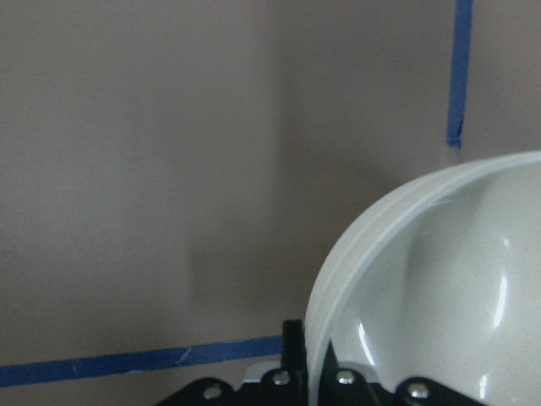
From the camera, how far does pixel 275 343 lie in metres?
0.19

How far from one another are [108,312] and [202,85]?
0.356 ft

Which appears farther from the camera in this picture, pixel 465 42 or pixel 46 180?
pixel 465 42

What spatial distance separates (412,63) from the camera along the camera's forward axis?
0.622 ft

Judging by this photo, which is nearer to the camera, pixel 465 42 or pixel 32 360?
pixel 32 360

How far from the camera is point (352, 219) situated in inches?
7.60

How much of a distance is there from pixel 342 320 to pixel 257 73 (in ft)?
0.39

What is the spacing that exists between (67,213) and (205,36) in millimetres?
96

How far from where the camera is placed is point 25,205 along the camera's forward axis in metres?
0.16

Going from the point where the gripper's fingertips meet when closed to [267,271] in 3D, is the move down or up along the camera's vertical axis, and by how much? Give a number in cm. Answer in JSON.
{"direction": "up", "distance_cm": 2.6}

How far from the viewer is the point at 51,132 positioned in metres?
0.16

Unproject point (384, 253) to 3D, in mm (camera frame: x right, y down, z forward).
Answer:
(52, 24, 183)

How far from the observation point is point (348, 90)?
184 millimetres

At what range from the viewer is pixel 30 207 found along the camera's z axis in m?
0.16

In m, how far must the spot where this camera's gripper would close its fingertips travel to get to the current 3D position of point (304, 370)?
0.04

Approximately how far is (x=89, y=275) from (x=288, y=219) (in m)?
0.09

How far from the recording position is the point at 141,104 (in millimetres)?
166

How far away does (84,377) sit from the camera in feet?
0.57

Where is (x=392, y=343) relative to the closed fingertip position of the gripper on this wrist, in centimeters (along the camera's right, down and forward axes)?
(4.6, 1.1, 3.1)

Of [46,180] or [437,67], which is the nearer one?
[46,180]

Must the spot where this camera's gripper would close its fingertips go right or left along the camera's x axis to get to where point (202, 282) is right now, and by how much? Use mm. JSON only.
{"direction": "left", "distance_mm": 45}

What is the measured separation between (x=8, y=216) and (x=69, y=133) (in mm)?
43

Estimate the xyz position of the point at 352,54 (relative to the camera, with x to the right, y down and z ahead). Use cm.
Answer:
(3.6, -6.9, 18.2)

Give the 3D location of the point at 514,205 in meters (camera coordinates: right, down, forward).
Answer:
(0.102, 0.002, 0.165)

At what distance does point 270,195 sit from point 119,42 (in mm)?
91
